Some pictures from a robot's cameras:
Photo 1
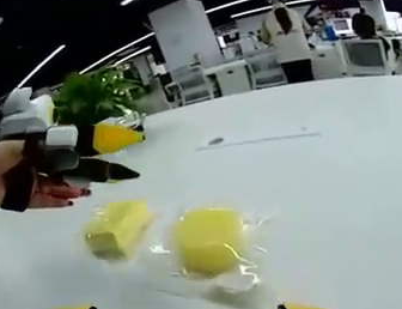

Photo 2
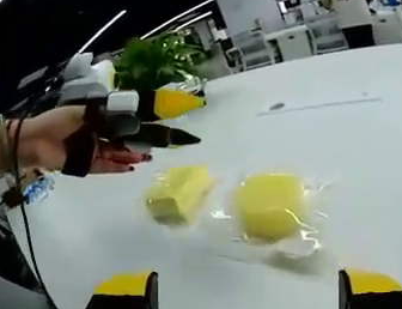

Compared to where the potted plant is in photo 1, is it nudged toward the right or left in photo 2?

Right.

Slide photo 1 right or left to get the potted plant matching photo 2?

Right.

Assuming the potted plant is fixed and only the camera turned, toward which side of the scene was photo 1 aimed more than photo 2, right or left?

Right.

